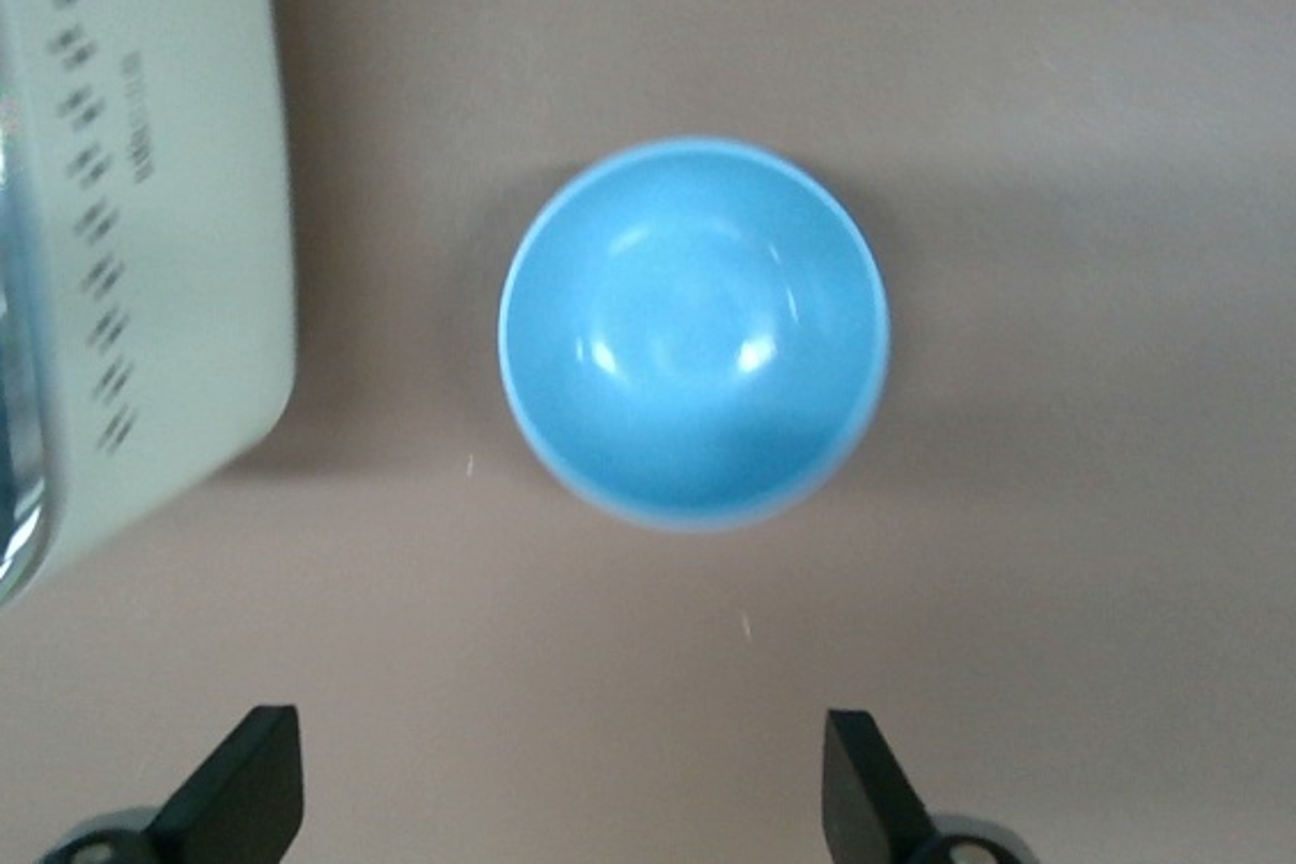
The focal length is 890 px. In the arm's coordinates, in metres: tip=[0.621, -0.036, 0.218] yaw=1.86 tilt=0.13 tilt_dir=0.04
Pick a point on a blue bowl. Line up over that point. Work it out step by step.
Blue bowl: at (693, 333)
Spot straight below the gripper: (602, 508)
Error right in the picture ≈ 0.035 m
Error up in the picture ≈ 0.056 m
Picture right, in the arm's axes = (cos(yaw), sin(yaw)) = (cos(1.86), sin(1.86)) = (-0.285, 0.958)
Picture up, in the arm's axes = (-sin(yaw), cos(yaw)) = (-0.958, -0.285)
Move = error right · picture right + error up · picture up = 0.035 · (-0.285, 0.958) + 0.056 · (-0.958, -0.285) = (-0.064, 0.018) m
New position = tip + move = (0.621, -0.036) + (-0.064, 0.018) = (0.557, -0.018) m
Length of the move = √((-0.064)² + 0.018²) = 0.066 m
Lined up before the move (within 0.02 m)? 0.066 ≥ 0.02, so no
